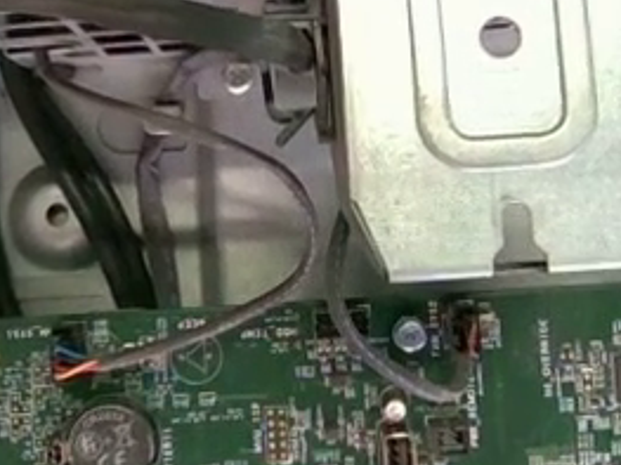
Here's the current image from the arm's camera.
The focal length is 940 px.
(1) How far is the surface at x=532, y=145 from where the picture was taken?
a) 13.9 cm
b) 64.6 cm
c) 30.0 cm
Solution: a) 13.9 cm
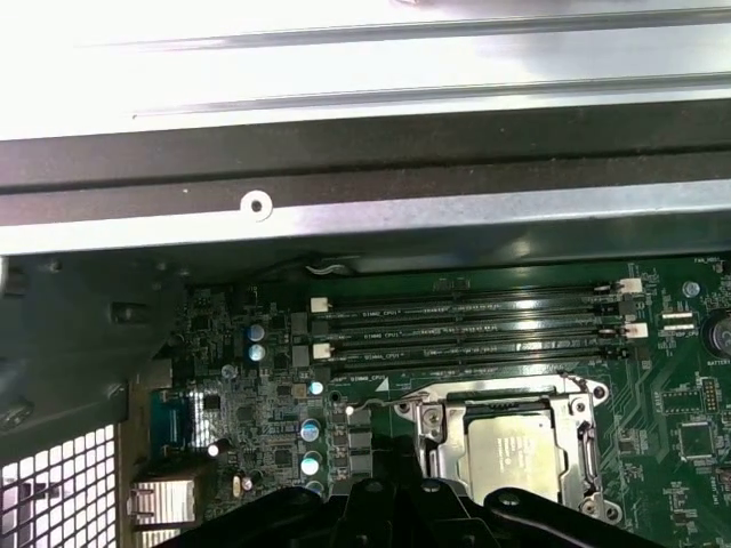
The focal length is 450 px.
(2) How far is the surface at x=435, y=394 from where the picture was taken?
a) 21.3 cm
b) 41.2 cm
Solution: a) 21.3 cm
